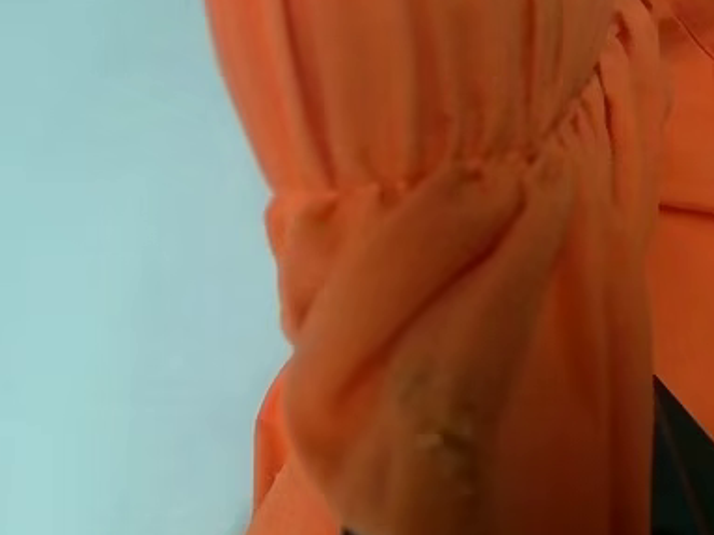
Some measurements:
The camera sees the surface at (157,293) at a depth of 291 millimetres.
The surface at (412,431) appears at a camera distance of 75 millimetres.
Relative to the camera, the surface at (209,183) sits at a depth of 299 millimetres.
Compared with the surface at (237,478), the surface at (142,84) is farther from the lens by 74 millimetres.
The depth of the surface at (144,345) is 286 millimetres.
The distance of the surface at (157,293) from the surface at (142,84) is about 99 millimetres.
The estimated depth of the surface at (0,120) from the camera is 353 millimetres.
